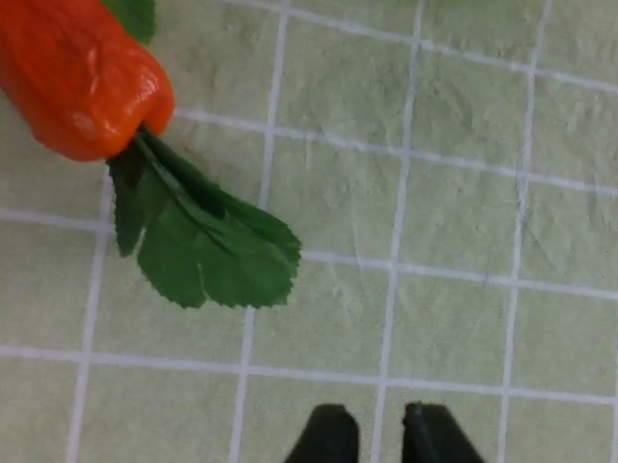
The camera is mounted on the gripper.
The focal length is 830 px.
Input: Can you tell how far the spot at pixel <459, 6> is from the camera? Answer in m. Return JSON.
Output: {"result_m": 0.299}
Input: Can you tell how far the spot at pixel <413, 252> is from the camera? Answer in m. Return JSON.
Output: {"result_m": 0.287}
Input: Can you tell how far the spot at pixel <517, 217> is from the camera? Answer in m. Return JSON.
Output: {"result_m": 0.301}
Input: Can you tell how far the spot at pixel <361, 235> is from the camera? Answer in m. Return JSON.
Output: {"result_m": 0.282}
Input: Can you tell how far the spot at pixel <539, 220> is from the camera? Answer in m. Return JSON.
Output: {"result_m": 0.303}
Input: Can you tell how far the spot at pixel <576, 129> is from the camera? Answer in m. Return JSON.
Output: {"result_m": 0.311}
